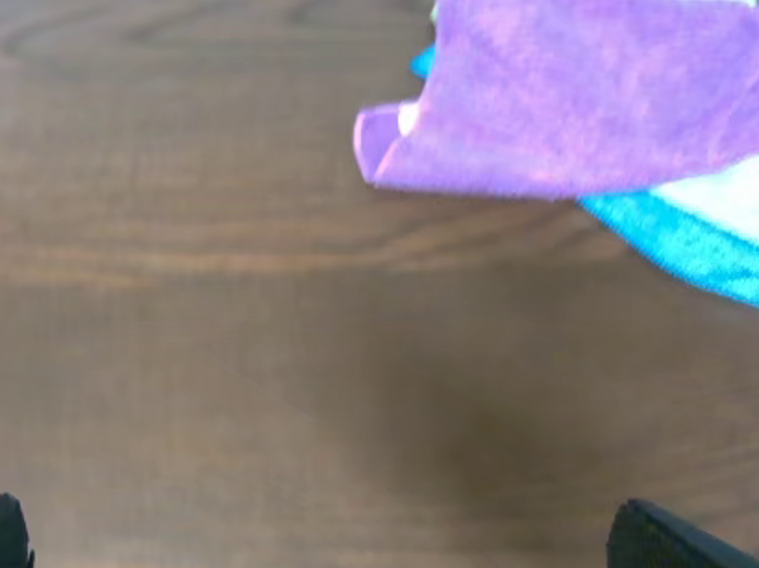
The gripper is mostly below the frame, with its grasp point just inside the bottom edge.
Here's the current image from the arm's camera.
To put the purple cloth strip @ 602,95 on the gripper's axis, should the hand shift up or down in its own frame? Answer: up
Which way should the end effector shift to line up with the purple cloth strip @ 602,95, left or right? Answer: right
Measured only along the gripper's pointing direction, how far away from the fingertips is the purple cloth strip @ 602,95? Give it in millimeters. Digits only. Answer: 355
